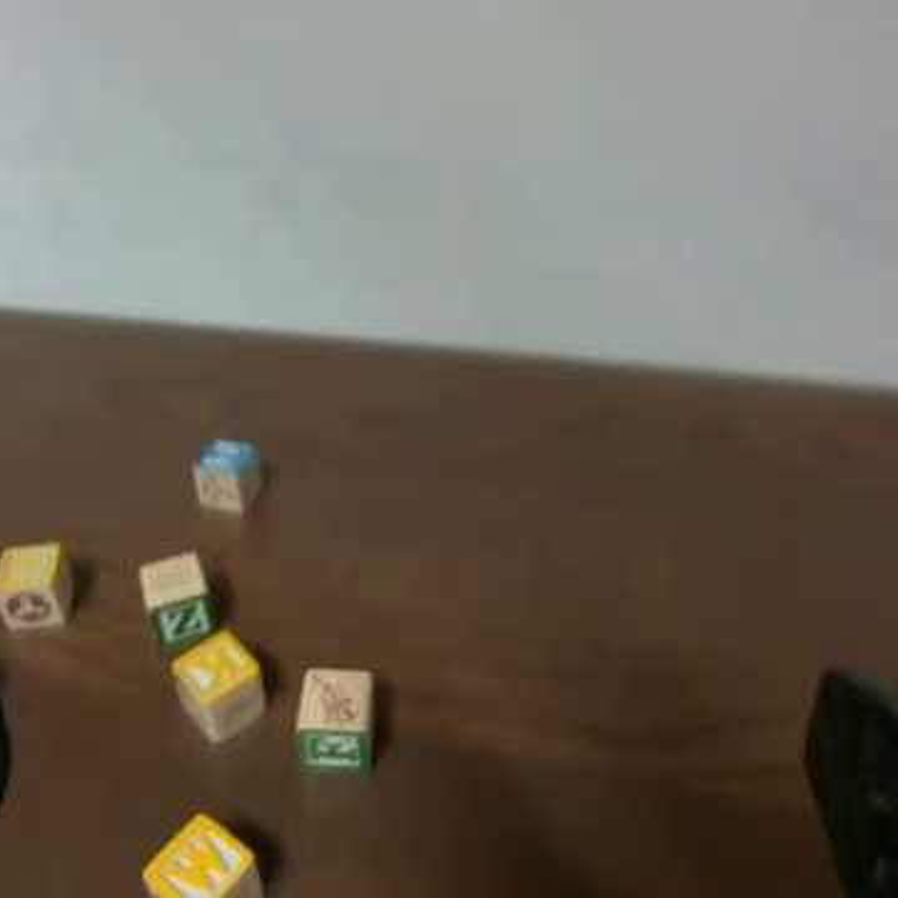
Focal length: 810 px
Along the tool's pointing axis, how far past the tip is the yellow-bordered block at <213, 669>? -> Around 21.4 cm.
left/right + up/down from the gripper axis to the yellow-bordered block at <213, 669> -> Left 8.1 cm, then down 16.9 cm.
